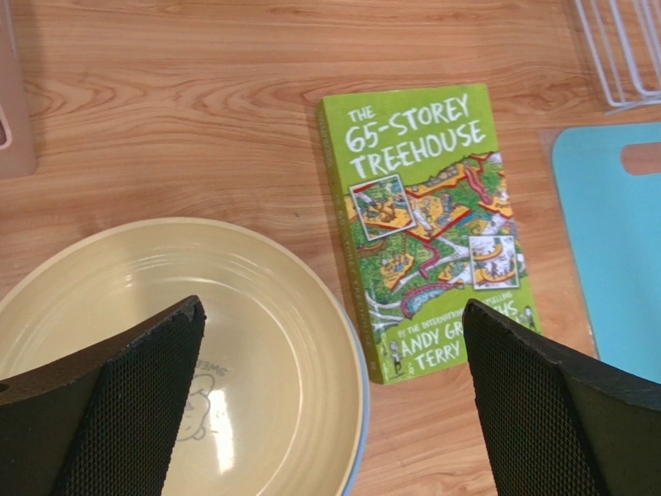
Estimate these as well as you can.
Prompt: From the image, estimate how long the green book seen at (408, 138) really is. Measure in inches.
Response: Approx. 7.7 inches.

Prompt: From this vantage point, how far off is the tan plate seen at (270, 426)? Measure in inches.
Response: Approx. 10.7 inches.

